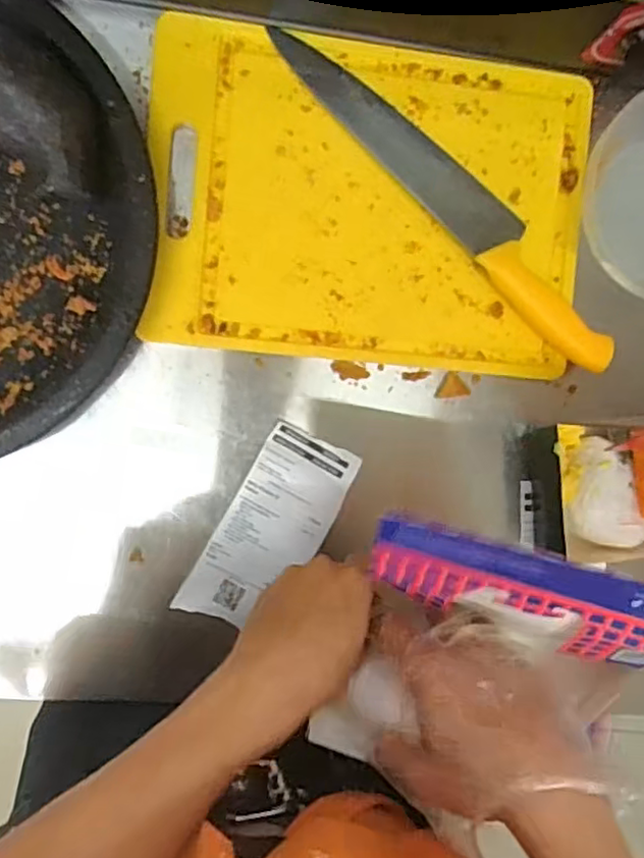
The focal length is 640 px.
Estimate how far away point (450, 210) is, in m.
0.49
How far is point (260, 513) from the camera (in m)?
0.50
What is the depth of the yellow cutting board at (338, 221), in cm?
50.9
